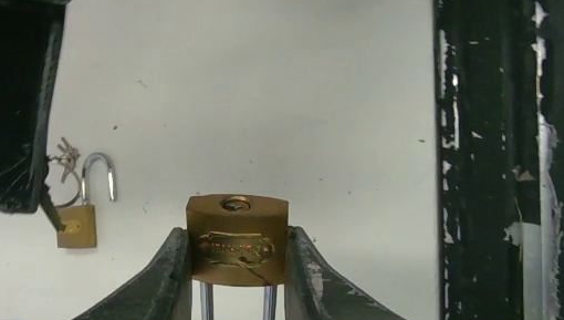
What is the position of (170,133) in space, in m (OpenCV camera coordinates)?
(-0.116, -0.027, 0.490)

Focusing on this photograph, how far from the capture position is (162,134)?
19.54 inches

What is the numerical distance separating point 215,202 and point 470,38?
0.259 metres

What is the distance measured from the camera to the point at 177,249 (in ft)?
0.392

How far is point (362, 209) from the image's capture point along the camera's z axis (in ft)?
1.228

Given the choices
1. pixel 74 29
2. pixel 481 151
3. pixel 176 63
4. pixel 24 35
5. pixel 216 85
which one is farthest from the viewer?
pixel 74 29

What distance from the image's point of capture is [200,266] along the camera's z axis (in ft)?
0.456

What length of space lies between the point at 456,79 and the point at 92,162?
41.7 cm

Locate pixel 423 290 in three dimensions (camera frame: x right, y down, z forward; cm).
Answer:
(10.1, 9.4, 34.9)

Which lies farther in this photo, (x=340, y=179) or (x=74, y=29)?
(x=74, y=29)

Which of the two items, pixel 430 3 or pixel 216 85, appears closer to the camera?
pixel 430 3

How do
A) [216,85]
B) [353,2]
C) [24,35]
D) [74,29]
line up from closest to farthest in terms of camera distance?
[24,35], [353,2], [216,85], [74,29]

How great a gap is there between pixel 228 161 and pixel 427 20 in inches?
8.15

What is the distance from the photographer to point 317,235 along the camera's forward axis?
39.5 cm

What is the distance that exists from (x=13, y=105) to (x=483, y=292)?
0.303m

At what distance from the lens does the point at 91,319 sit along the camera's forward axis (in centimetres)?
7.7

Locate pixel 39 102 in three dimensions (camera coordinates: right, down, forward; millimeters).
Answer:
(-75, -18, 143)

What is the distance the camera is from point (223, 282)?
0.142m

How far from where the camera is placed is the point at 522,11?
0.315 meters

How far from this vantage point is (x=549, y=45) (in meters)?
0.307

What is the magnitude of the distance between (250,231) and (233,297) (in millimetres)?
326

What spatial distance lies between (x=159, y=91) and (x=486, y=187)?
0.328 meters

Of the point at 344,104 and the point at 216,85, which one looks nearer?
the point at 344,104
